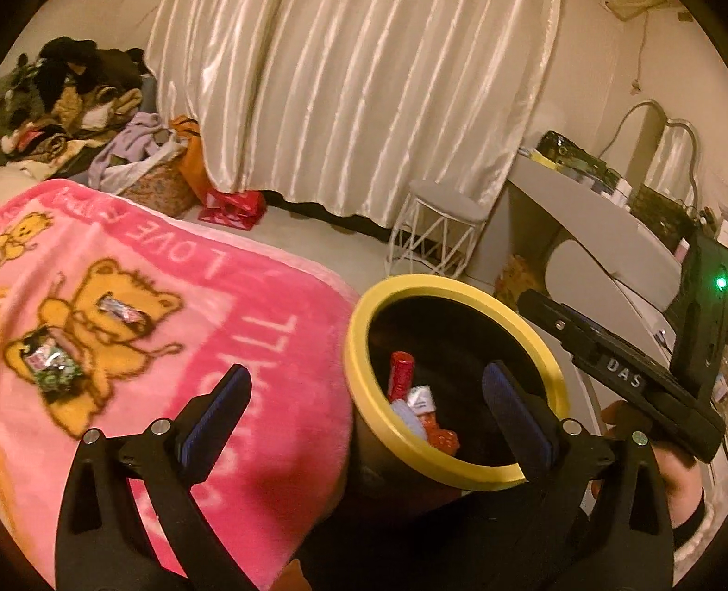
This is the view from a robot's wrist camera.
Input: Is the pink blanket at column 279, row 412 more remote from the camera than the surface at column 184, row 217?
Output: no
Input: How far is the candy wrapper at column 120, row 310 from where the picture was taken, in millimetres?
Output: 192
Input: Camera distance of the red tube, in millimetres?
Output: 399
